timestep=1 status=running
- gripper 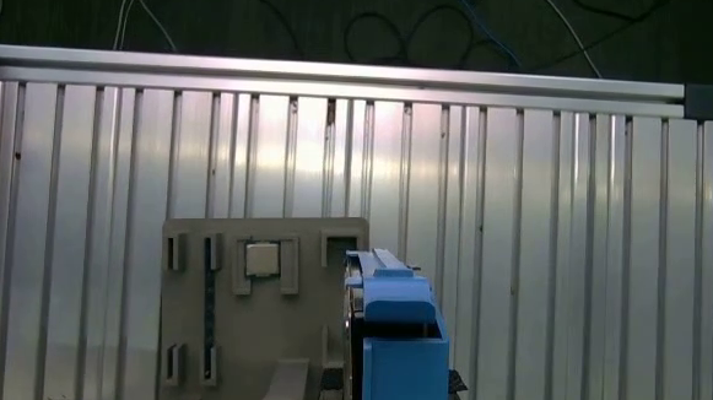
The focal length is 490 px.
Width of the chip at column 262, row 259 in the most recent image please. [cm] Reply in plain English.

3.2 cm or so.

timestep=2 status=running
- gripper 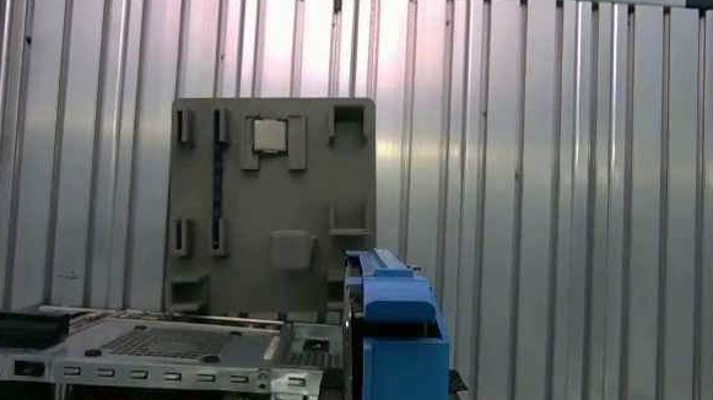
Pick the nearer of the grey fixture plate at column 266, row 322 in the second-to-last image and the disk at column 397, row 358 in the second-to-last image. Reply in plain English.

Closer: the disk

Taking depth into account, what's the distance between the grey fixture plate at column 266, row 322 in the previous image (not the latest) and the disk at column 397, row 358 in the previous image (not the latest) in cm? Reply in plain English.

39.5 cm

